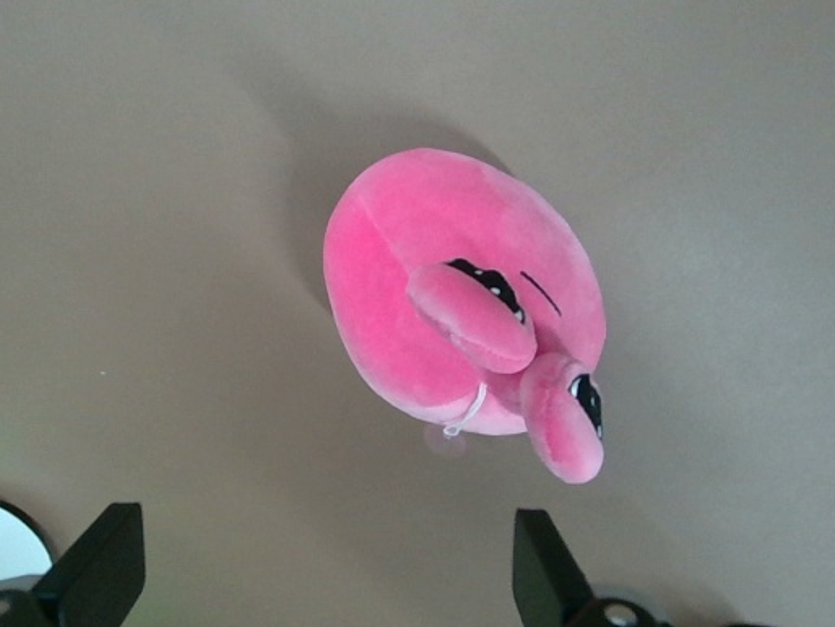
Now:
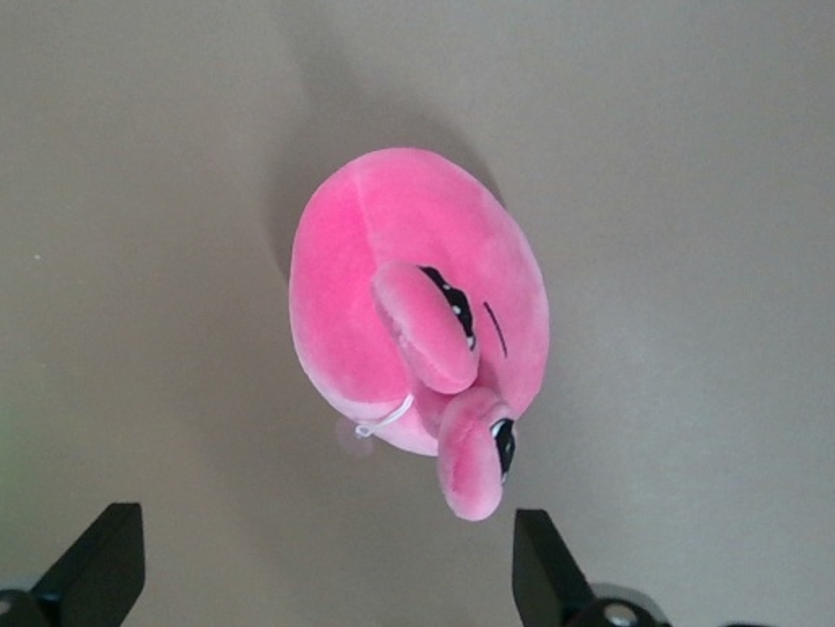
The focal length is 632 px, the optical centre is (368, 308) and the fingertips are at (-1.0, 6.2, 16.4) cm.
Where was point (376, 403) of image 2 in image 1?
[453, 402]
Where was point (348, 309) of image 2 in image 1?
[396, 324]
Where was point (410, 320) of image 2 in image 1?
[454, 317]
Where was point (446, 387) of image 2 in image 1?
[511, 367]
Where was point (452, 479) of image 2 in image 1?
[549, 450]
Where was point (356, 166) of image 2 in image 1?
[356, 188]
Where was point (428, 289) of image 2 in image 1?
[461, 282]
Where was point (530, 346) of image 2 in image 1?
[581, 296]
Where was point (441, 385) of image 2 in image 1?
[505, 367]
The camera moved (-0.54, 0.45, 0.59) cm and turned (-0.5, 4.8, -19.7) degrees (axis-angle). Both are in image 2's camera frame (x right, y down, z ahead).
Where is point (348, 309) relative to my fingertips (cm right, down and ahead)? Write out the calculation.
In image 1: (396, 324)
Lens distortion: small, but the parallax is too slight for a reliable depth
Depth ≈ 32.6 cm
Right of the camera = (x - centre x) * depth / focal length = (348 - 368) * 32.6 / 632 = -1.0 cm
Down from the camera = (y - centre y) * depth / focal length = (309 - 308) * 32.6 / 632 = 0.1 cm
Offset = (right, down, depth) - fingertips = (-1.0, 0.1, 32.6) - (-1.0, 6.2, 16.4) = (0.0, -6.1, 16.2) cm
Is that point where the fingertips would close? no
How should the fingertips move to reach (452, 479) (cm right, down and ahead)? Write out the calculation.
In image 1: (549, 450)
Lens distortion: small, but the parallax is too slight for a reliable depth
Depth ≈ 28.5 cm
Right of the camera = (x - centre x) * depth / focal length = (452 - 368) * 28.5 / 632 = 3.8 cm
Down from the camera = (y - centre y) * depth / focal length = (479 - 308) * 28.5 / 632 = 7.7 cm
Offset = (right, down, depth) - fingertips = (3.8, 7.7, 28.5) - (-1.0, 6.2, 16.4) = (4.8, 1.5, 12.1) cm
Is that point where the fingertips would close? no
